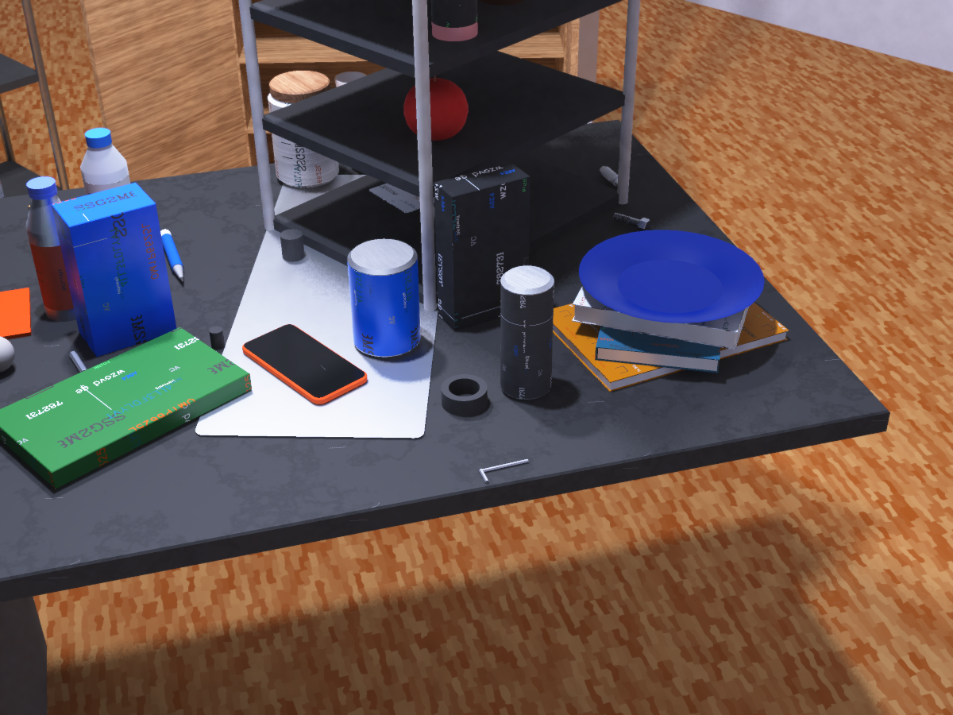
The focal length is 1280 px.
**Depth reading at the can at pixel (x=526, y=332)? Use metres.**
Roughly 1.27 metres.

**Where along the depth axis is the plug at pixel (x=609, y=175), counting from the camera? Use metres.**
Roughly 1.73 metres.

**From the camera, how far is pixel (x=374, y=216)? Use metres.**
Roughly 1.63 metres.

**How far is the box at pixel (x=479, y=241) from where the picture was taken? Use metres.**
Roughly 1.39 metres.

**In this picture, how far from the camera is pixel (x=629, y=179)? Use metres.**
Roughly 1.75 metres.

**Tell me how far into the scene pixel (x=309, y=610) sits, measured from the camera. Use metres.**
Roughly 2.23 metres.

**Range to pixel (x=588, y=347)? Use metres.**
Roughly 1.38 metres.

